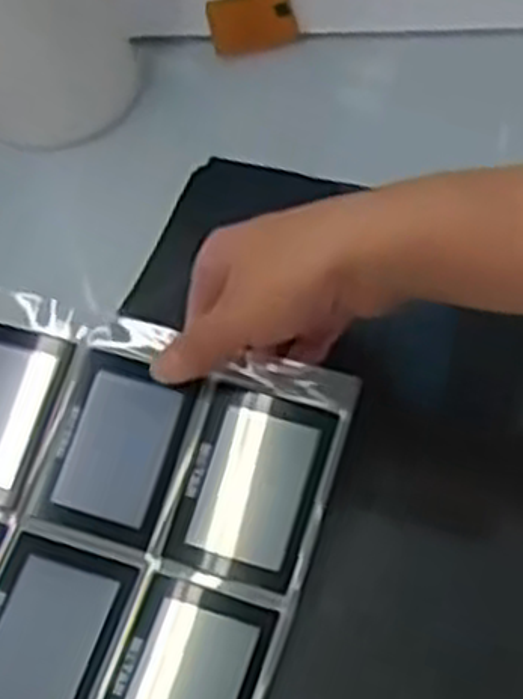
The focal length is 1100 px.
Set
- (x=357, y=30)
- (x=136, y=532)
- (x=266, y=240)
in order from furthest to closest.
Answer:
(x=357, y=30) → (x=136, y=532) → (x=266, y=240)

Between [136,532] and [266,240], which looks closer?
[266,240]

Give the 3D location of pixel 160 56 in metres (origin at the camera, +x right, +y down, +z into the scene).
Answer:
(-0.060, -0.176, 0.660)

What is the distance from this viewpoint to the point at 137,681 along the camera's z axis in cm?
48.1

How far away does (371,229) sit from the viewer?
430mm

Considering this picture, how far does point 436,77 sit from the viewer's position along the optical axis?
661mm

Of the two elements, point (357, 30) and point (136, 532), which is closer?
point (136, 532)

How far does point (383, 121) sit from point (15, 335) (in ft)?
0.892

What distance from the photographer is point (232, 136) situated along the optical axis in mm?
688

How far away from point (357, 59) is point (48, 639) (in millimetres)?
378

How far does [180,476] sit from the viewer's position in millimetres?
515

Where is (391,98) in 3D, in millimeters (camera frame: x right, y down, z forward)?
(80, -154, 672)

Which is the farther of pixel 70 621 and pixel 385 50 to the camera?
pixel 385 50

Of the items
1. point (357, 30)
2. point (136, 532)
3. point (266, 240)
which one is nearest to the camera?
point (266, 240)

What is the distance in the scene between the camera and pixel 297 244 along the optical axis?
44.9 centimetres

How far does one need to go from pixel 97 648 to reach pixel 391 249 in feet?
0.730

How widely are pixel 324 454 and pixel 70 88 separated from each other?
0.283 metres

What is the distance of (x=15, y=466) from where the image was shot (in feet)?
1.752

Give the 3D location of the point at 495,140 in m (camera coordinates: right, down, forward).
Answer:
(0.146, -0.130, 0.680)

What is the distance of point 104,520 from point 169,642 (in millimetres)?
65

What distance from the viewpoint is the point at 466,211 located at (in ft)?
1.363

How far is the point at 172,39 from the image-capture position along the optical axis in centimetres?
66.0

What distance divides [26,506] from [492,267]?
9.80 inches
